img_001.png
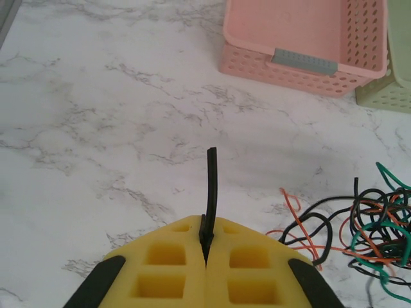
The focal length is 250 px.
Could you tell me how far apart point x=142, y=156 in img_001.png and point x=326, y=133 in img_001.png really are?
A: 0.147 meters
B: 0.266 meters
B
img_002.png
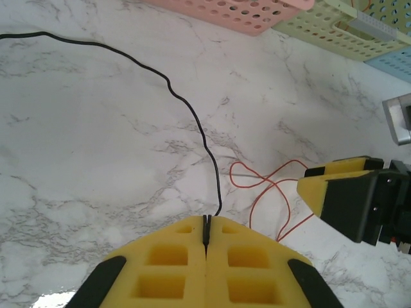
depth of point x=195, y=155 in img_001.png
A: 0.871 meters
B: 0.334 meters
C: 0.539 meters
B
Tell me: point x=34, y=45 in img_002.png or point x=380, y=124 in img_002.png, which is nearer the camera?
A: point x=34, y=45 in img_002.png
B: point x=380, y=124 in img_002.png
A
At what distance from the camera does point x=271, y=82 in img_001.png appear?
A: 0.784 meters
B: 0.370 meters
B
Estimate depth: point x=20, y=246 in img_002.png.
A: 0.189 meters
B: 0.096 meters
A
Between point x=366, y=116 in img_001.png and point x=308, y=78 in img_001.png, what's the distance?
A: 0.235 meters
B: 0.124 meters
B
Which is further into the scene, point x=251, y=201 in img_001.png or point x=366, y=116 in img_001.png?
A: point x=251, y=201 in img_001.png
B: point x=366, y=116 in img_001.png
B
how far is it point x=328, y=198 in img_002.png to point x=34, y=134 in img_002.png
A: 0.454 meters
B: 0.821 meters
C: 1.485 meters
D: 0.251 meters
D
